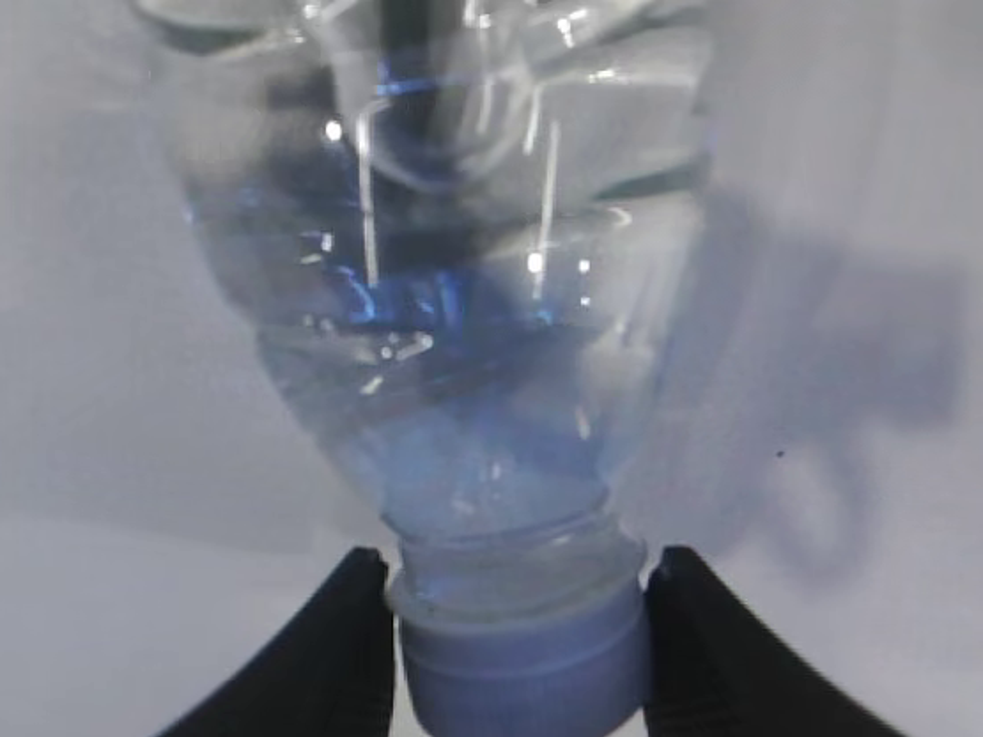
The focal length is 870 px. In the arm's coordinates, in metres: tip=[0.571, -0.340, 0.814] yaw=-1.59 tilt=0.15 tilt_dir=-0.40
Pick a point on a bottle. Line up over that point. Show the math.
Bottle: pixel (445, 217)
Where the gripper would land: (514, 574)
Offset right in the picture ≈ -0.009 m
Offset up in the picture ≈ 0.047 m
Picture right, in the arm's axes = (cos(yaw), sin(yaw)) = (cos(-1.59), sin(-1.59)) = (-0.019, -1.000)
Picture up, in the arm's axes = (-sin(yaw), cos(yaw)) = (1.000, -0.019)
Move = offset right * picture right + offset up * picture up = -0.009 * (-0.019, -1.000) + 0.047 * (1.000, -0.019) = (0.047, 0.008) m
New position = tip + move = (0.571, -0.340) + (0.047, 0.008) = (0.618, -0.332) m
Distance to move = sqrt(0.047^2 + 0.008^2) = 0.048 m
Lined up before moving (within 0.02 m)? 0.048 >= 0.02, so no
